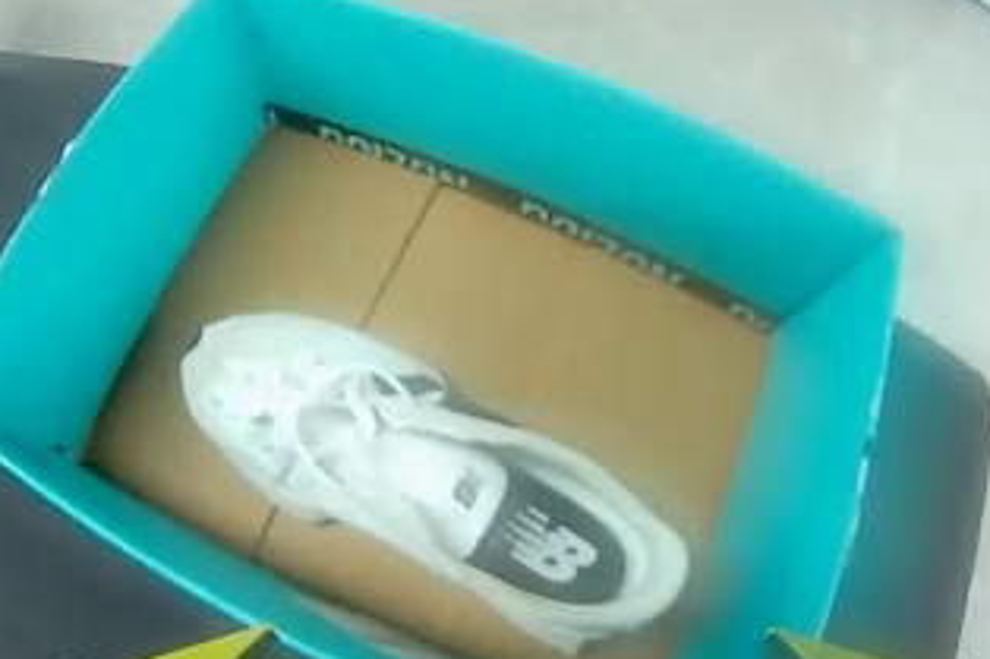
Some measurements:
If the white sneaker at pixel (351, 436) were pushed straight toward the teal shoebox, which way would it move from the camera's view, right or left?
Right

If you guide a person facing the camera toward the teal shoebox by clock directions, with 12 straight ahead, is it closer to 9 o'clock or 3 o'clock?
9 o'clock

If the robot collected items in top-down order as shown in the photo, which of the white sneaker or the teal shoebox would be collected earlier?
The teal shoebox

